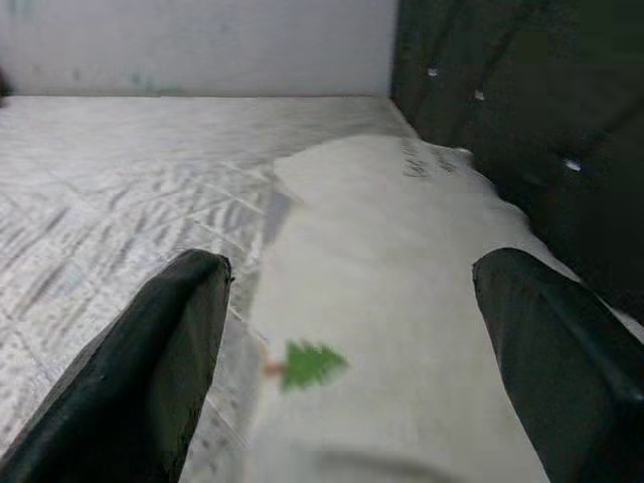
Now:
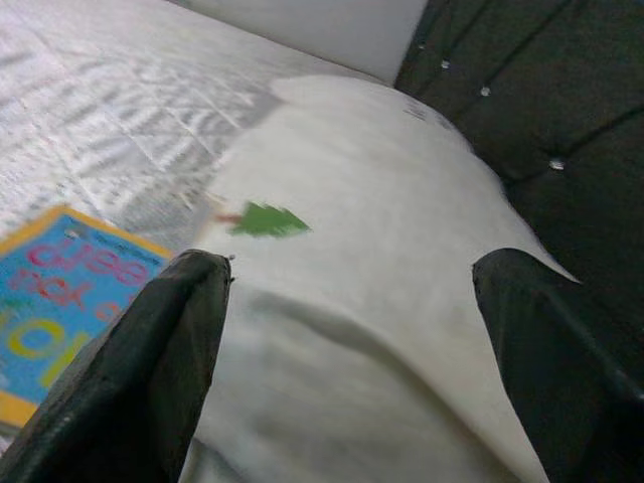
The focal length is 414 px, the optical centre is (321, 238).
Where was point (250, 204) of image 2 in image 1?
[290, 345]
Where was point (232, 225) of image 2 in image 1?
[281, 378]
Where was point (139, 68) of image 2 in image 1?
[157, 182]
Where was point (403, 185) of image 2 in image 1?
[422, 279]
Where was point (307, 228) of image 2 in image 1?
[346, 364]
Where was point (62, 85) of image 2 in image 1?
[100, 229]
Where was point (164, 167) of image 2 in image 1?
hidden
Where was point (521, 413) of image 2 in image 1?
on the gripper
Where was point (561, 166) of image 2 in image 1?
[578, 166]
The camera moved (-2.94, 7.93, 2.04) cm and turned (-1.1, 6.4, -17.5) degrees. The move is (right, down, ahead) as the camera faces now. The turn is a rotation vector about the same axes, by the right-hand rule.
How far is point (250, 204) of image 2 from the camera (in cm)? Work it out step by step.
In image 1: (290, 345)
Lens distortion: small
With the camera's turn undone = (290, 345) rotated by (1.1, -6.4, 17.5) degrees = (214, 317)
Disparity in y = 317 - 204 = 113 px
Pixels from centre = 317 - 238 = 79 px
Depth = (focal length * move down - pixels from centre * move ahead) / disparity = (414 * 7.93 - 79 * 2.04) / 113 = (3283.02 - 161.16) / 113 = 3121.86 / 113 = 27.6 cm
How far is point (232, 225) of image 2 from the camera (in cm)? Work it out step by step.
In image 1: (281, 378)
Lens distortion: small
With the camera's turn undone = (281, 378) rotated by (1.1, -6.4, 17.5) degrees = (195, 347)
Disparity in y = 347 - 225 = 122 px
Pixels from centre = 347 - 238 = 109 px
Depth = (focal length * move down - pixels from centre * move ahead) / disparity = (414 * 7.93 - 109 * 2.04) / 122 = (3283.02 - 222.36) / 122 = 3060.66 / 122 = 25.1 cm
